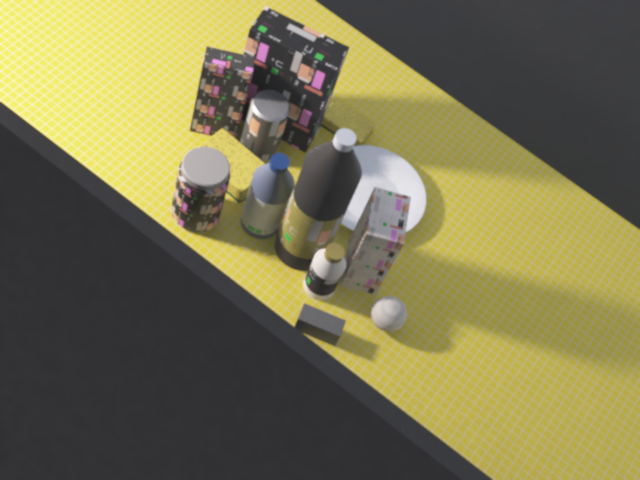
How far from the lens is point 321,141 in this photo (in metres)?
1.88

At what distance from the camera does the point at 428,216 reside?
1843 mm

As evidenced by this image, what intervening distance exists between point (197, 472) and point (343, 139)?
498 millimetres

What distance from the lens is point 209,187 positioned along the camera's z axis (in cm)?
161.3

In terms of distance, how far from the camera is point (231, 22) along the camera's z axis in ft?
6.47

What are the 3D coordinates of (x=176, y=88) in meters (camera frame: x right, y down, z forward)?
(-0.254, -0.268, 1.864)

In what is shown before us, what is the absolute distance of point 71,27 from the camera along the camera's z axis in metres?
1.88

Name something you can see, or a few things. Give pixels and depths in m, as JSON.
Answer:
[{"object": "jar", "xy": [200, 189], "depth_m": 1.617}, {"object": "bottle", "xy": [319, 200], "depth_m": 1.556}]

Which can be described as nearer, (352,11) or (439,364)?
(439,364)

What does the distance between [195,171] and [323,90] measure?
259mm

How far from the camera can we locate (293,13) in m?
2.02

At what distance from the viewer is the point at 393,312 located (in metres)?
1.66

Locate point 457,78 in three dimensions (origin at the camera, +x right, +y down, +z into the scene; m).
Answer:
(0.394, -0.463, 3.026)

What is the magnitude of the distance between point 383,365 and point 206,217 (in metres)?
0.37

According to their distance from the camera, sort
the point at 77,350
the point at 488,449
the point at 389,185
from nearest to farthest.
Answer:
1. the point at 77,350
2. the point at 488,449
3. the point at 389,185

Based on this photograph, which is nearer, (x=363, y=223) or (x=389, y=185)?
(x=363, y=223)

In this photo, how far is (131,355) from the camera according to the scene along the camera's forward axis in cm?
124.5

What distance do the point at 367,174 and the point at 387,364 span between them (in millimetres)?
362
